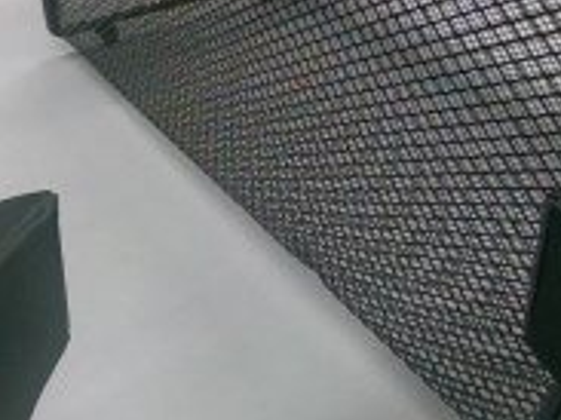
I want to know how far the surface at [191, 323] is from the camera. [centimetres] The depth is 20.7 centimetres.
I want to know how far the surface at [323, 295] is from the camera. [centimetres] The surface at [323, 295] sits about 22.1 centimetres away.
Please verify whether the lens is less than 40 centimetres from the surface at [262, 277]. yes
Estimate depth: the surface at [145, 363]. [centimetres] It's about 19.4 centimetres away.
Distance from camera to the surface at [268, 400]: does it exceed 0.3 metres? no
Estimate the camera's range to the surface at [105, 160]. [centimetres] That's 27.6 centimetres.
